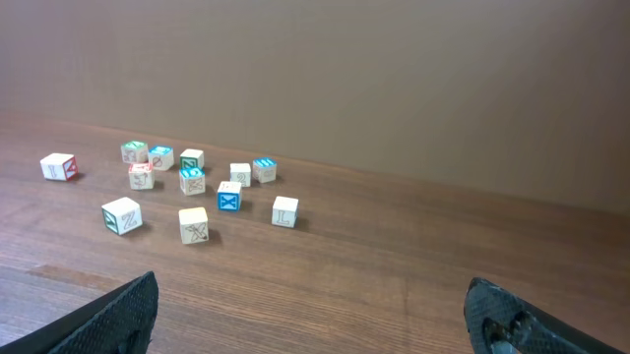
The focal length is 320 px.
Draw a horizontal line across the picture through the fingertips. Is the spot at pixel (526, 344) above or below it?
The spot at pixel (526, 344) appears below the fingertips in the picture.
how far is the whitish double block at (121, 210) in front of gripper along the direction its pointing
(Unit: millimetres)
The whitish double block at (121, 210): 247 mm.
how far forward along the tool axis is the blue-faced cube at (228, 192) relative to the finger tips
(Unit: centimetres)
31.9 cm ahead.
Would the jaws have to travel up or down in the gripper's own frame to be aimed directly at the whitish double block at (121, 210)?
Shift down.
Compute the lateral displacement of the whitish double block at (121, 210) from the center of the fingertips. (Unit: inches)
Best guess: 8.8 in to the left.
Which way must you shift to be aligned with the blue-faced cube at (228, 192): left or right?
The answer is left.
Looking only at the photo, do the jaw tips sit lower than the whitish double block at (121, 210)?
Yes.
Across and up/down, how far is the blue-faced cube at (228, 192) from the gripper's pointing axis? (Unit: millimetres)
Move the gripper 117 mm to the left and 132 mm down.
